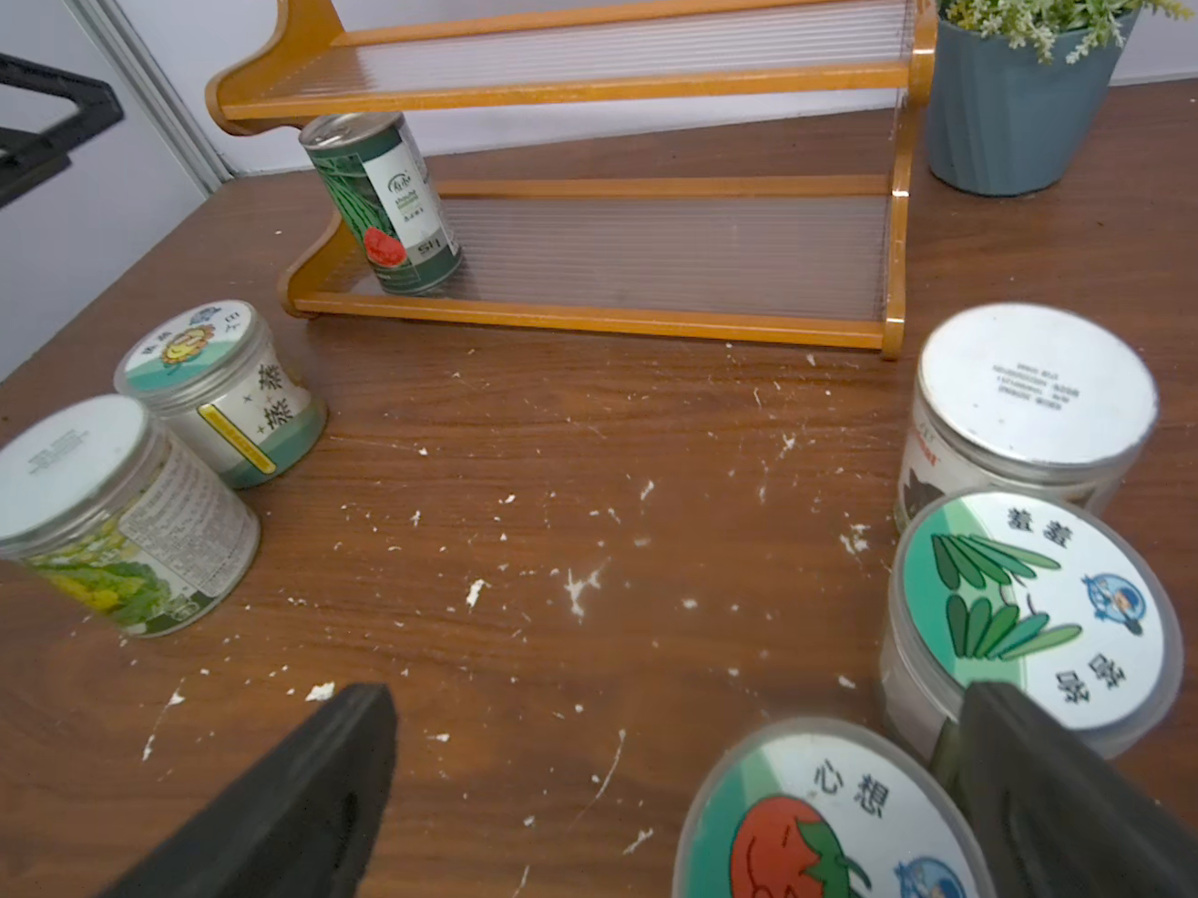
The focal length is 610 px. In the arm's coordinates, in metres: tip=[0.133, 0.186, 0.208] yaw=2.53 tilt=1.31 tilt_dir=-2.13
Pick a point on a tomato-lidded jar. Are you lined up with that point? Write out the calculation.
Tomato-lidded jar: pixel (818, 826)
Going straight down, the gripper lands at: (740, 887)
Gap right in the image ≈ 0.023 m
Gap up in the image ≈ 0.012 m
Image right, in the arm's axes = (cos(yaw), sin(yaw)) = (cos(2.53), sin(2.53)) = (-0.819, 0.574)
Image up, in the arm's axes = (-sin(yaw), cos(yaw)) = (-0.574, -0.819)
Move = gap right * image right + gap up * image up = 0.023 * (-0.819, 0.574) + 0.012 * (-0.574, -0.819) = (-0.026, 0.003) m
New position = tip + move = (0.133, 0.186) + (-0.026, 0.003) = (0.107, 0.189) m
Distance to move = sqrt((-0.026)^2 + 0.003^2) = 0.026 m
Lined up (within 0.02 m)? 0.026 >= 0.02, so no
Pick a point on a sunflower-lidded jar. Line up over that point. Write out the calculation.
Sunflower-lidded jar: pixel (221, 395)
Going straight down, the gripper lands at: (740, 887)
Gap right in the image ≈ -0.290 m
Gap up in the image ≈ 0.228 m
Image right, in the arm's axes = (cos(yaw), sin(yaw)) = (cos(2.53), sin(2.53)) = (-0.819, 0.574)
Image up, in the arm's axes = (-sin(yaw), cos(yaw)) = (-0.574, -0.819)
Move = gap right * image right + gap up * image up = -0.290 * (-0.819, 0.574) + 0.228 * (-0.574, -0.819) = (0.107, -0.353) m
New position = tip + move = (0.133, 0.186) + (0.107, -0.353) = (0.240, -0.167) m
Distance to move = sqrt(0.107^2 + (-0.353)^2) = 0.369 m
Lined up before moving (within 0.02 m)? 0.369 >= 0.02, so no
